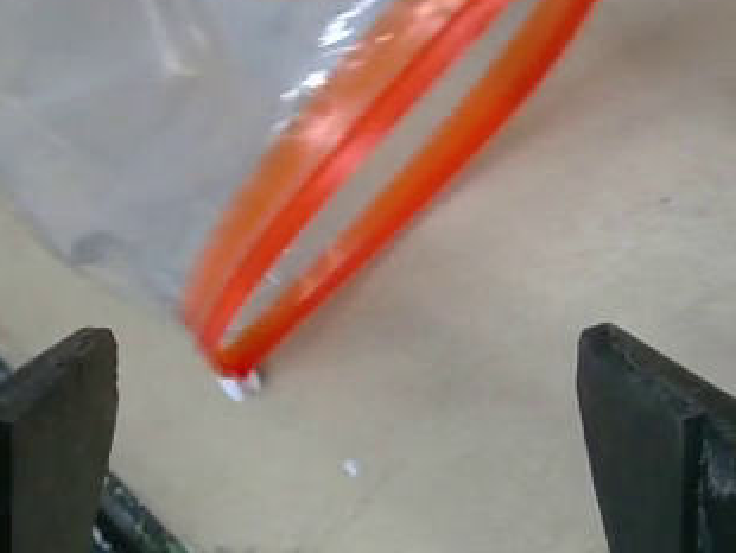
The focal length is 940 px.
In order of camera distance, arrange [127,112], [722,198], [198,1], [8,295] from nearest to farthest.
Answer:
[722,198]
[198,1]
[127,112]
[8,295]

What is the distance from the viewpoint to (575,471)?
0.795 ft

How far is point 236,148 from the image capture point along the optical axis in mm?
294

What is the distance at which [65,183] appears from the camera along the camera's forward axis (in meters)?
0.365

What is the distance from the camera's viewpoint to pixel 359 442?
0.293 meters

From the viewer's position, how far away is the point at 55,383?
0.119 metres

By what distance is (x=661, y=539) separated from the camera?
0.368 ft

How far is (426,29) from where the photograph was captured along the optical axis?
13.9cm

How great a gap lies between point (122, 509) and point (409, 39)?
316 millimetres

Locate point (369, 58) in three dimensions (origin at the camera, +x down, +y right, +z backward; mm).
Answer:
(-34, 0, -144)

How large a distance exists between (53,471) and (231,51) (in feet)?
0.622

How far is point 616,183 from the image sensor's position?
21.3 cm

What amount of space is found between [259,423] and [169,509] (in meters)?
0.082

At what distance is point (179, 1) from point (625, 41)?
0.151 meters

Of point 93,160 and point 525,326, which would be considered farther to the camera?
point 93,160

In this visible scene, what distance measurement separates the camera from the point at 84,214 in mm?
362

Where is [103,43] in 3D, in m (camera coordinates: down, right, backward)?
(-0.081, -0.093, -0.321)

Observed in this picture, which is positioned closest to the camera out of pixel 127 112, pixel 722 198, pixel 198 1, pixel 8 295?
pixel 722 198

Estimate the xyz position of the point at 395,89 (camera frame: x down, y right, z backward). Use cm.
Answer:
(-2.9, 0.4, -14.4)

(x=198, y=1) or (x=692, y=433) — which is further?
(x=198, y=1)

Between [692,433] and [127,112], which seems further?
[127,112]

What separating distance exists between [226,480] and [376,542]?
2.86 inches

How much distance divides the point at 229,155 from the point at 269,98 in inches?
1.15
